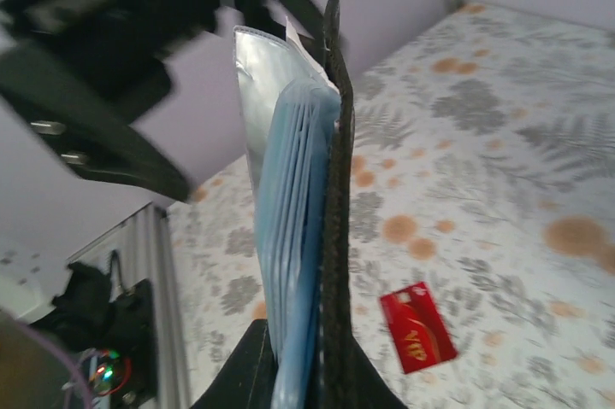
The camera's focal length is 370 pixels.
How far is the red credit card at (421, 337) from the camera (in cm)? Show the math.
True size ~ 8.0 cm
Opposite edges: (405, 289), (431, 366)
Size in pixels = sqrt((431 - 405)**2 + (366 - 289)**2) = 81 px
Distance = focal length * true size / size in pixels = 370 * 8.0 / 81 = 36.5 cm
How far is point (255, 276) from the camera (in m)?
0.509
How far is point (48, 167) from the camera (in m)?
0.658
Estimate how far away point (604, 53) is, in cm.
46.8
